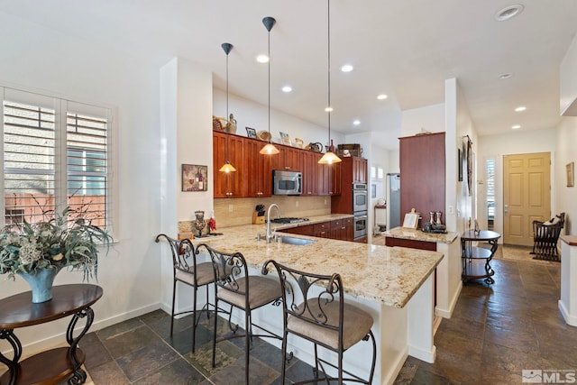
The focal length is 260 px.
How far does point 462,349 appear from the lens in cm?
239

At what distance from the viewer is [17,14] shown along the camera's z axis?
2314mm

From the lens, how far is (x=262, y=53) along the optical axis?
9.74 feet

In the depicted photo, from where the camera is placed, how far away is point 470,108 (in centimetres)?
479

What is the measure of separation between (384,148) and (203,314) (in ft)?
26.8

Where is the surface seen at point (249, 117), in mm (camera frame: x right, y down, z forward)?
(-686, -1309, 4562)

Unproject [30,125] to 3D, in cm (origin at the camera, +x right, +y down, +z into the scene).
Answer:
(-239, -62, 241)

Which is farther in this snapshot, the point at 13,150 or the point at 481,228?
the point at 481,228

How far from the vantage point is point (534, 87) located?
3.84m

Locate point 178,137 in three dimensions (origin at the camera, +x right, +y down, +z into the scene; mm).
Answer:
(-1289, -642, 3045)

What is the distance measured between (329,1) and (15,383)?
3.53 metres

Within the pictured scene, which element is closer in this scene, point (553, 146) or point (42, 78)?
point (42, 78)

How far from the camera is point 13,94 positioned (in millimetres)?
2322

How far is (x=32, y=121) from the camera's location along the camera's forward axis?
95.3 inches

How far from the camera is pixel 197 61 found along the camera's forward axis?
3.16m

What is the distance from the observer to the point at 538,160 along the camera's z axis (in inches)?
252

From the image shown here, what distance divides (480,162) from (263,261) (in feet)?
25.1

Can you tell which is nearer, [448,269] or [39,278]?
[39,278]

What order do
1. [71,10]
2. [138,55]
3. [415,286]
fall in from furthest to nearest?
[138,55], [71,10], [415,286]

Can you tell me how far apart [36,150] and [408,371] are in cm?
380

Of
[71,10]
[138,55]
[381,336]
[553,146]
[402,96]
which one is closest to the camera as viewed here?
[381,336]

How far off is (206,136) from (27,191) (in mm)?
1789

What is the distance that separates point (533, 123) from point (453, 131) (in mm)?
4113
